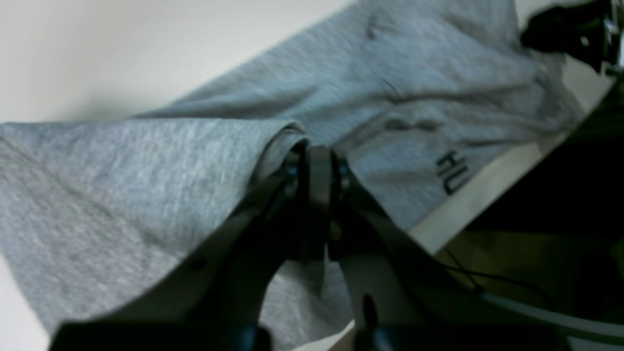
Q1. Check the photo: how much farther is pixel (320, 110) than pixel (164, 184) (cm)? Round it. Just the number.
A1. 6

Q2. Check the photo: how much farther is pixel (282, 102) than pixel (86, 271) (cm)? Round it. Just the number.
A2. 6

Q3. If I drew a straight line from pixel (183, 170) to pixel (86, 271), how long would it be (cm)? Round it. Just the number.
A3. 9

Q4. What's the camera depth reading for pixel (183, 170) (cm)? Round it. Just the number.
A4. 17

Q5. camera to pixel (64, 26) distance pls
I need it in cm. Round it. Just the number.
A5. 17

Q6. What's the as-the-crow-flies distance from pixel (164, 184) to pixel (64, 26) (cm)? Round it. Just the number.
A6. 12

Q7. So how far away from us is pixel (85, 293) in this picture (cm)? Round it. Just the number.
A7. 17

